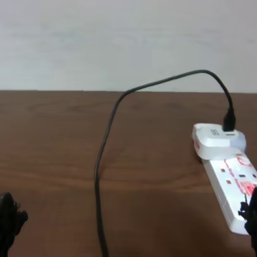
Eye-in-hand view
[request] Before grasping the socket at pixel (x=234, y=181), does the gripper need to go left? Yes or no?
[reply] no
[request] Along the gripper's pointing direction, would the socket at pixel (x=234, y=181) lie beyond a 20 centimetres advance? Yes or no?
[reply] no
